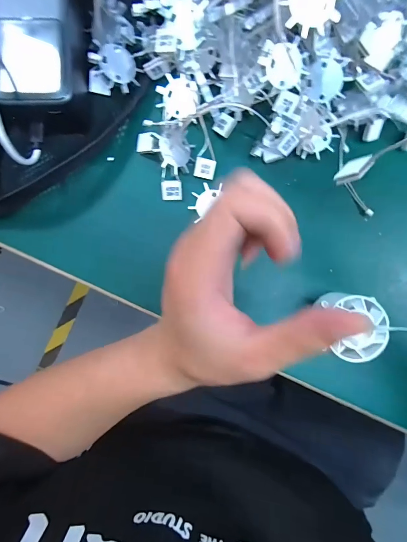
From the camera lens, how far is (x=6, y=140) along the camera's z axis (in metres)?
0.206

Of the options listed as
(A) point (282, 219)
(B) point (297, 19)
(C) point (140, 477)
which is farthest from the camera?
(C) point (140, 477)

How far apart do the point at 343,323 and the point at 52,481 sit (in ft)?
0.831

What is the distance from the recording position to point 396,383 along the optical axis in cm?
30.8

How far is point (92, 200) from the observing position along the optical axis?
0.898ft

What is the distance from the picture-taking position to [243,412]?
0.404 metres

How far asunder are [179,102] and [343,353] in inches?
9.49

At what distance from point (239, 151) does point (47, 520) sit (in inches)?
12.17

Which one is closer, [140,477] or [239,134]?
[239,134]

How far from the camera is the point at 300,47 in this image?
231mm

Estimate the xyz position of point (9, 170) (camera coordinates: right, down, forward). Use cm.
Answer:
(-16.3, -8.4, 26.3)

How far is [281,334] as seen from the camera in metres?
0.153

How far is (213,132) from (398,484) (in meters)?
1.781

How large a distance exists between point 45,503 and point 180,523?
10.1 cm

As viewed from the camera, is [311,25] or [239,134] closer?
[311,25]

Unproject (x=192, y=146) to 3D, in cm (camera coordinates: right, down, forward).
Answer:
(-0.9, -10.4, 26.2)

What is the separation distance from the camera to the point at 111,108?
26.5cm

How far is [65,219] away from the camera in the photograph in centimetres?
27.4

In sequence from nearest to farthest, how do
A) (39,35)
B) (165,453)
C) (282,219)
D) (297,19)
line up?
(282,219)
(297,19)
(39,35)
(165,453)

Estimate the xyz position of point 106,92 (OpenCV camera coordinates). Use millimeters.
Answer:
(-81, -148, 260)

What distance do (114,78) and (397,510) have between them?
1.903 metres

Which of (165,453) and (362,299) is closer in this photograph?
(362,299)

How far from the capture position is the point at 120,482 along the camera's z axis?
286 millimetres
